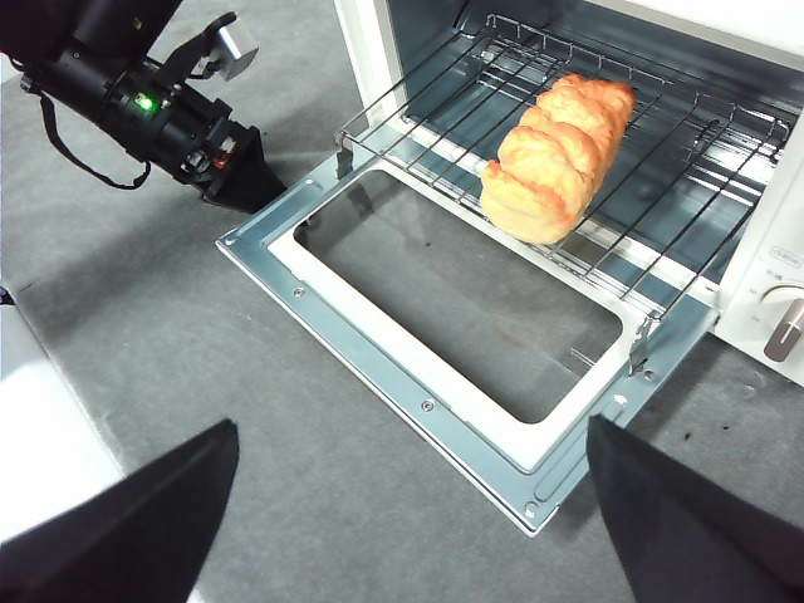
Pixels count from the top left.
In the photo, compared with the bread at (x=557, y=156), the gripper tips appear lower.
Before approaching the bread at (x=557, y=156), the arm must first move 2.9 inches to the right and 1.4 inches up.
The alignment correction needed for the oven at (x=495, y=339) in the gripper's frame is 2.2 inches to the right and 3.6 inches down.
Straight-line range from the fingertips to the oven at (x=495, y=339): 10.4 inches.
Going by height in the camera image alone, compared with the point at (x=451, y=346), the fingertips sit lower.
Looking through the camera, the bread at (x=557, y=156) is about 11.6 inches away.
